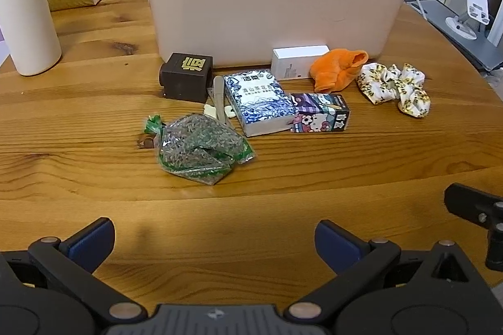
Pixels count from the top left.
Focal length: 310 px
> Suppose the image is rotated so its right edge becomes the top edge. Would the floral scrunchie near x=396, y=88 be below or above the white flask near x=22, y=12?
Above.
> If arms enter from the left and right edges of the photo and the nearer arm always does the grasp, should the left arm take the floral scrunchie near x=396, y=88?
No.
